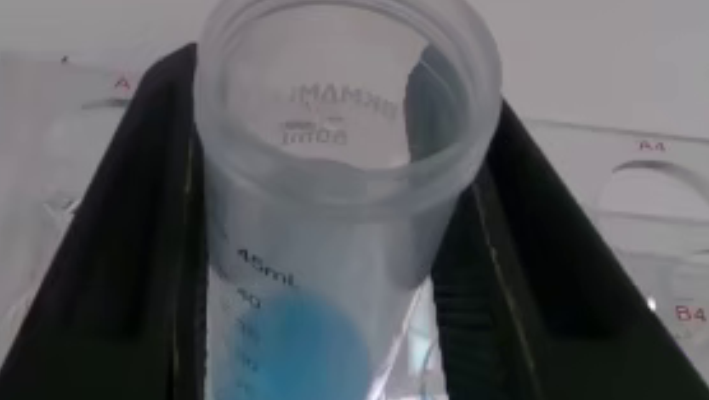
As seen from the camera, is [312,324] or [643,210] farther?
[643,210]

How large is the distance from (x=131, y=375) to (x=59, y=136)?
0.560 feet

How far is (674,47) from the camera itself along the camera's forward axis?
0.290 meters

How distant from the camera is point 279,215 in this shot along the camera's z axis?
0.094 meters

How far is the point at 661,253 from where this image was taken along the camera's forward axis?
0.830 ft

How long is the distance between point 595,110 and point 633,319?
0.646 feet

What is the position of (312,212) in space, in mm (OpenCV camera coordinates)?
(-5, 1, 92)

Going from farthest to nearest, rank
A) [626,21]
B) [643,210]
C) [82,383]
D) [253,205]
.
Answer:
[626,21] > [643,210] > [253,205] > [82,383]

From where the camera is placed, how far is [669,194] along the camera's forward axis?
26.5 cm

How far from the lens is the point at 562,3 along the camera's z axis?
28.9 cm

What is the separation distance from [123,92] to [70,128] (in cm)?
1.9

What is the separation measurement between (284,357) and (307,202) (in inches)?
1.37

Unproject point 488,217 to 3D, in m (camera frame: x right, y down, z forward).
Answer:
(0.015, 0.002, 0.098)

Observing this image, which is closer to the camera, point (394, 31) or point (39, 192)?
point (394, 31)

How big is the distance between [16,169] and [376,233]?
0.158m

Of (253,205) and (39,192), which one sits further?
(39,192)

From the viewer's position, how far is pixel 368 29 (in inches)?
4.17

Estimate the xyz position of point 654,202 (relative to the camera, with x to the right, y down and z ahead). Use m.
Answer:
(0.088, 0.000, 0.262)

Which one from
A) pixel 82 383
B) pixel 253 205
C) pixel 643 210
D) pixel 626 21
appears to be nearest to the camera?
pixel 82 383

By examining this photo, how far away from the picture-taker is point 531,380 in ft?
0.263

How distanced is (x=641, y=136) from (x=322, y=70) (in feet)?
0.616

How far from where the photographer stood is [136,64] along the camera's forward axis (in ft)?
0.799

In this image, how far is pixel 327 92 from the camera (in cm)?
11.0
